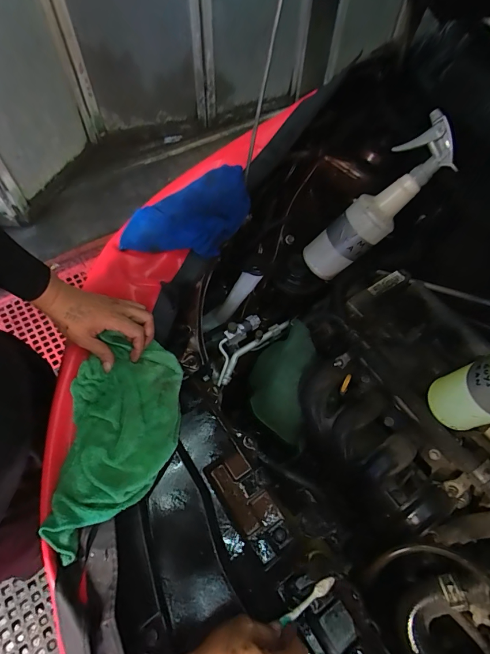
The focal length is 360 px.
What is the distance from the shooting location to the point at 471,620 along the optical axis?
48.2 cm

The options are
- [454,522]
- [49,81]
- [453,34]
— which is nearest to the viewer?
[454,522]

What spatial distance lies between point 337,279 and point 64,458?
1.757ft

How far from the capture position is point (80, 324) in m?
0.498

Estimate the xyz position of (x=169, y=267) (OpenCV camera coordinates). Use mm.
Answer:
(-136, -107, 640)

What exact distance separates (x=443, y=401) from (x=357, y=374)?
0.165 meters

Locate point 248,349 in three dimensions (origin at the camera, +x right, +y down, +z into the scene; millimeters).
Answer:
(8, 48, 776)

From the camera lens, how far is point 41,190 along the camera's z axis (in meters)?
1.663

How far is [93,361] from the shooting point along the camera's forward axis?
527 mm

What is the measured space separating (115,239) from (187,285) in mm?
156

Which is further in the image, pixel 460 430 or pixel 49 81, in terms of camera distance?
pixel 49 81

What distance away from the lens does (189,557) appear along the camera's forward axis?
46.3 cm

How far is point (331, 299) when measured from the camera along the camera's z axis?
0.688 metres

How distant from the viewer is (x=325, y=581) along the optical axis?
450 millimetres

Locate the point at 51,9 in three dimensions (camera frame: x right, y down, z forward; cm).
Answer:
(-79.2, -129.9, 146.3)

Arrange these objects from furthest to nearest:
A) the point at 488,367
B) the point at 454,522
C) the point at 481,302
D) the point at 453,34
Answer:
1. the point at 481,302
2. the point at 453,34
3. the point at 454,522
4. the point at 488,367

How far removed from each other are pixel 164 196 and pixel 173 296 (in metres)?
0.200

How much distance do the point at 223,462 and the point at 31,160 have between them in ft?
5.564

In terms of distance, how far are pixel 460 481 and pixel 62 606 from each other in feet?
1.748

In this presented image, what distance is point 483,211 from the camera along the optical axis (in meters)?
0.611

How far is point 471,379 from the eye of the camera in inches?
18.31

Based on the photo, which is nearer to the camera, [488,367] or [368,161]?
[488,367]
